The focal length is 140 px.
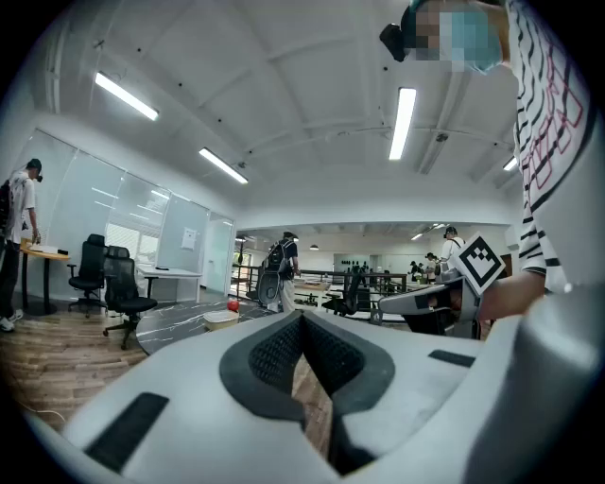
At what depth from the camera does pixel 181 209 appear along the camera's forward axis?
273.7 centimetres

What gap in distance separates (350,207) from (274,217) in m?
2.111

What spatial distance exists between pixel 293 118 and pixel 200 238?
3.573 meters

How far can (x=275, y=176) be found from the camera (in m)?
4.193

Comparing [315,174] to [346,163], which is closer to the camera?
[346,163]

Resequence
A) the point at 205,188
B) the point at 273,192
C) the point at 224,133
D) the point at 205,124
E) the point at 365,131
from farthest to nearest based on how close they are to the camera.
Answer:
the point at 273,192, the point at 205,188, the point at 224,133, the point at 205,124, the point at 365,131

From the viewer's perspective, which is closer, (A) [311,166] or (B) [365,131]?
(B) [365,131]

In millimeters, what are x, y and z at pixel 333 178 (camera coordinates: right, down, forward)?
(850, -1744, 3610)

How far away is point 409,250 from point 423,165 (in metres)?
2.979

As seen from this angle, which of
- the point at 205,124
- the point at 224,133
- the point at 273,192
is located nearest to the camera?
the point at 205,124

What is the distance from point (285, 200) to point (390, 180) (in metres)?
2.907

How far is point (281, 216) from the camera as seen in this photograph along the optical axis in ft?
13.142

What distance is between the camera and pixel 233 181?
13.301ft

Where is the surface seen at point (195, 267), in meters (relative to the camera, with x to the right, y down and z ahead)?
(-2.684, 0.612, 3.106)

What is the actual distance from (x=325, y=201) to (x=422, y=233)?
376.4 cm

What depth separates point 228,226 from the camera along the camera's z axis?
4342 mm

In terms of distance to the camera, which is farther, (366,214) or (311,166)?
(311,166)

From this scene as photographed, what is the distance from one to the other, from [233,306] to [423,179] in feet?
14.761

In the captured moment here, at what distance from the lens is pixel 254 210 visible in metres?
4.410

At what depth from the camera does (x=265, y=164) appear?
3597 mm

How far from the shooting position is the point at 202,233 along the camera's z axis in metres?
3.349

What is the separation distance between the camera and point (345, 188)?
3463mm

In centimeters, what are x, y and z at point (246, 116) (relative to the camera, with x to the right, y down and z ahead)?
(-113.8, -260.2, 226.9)
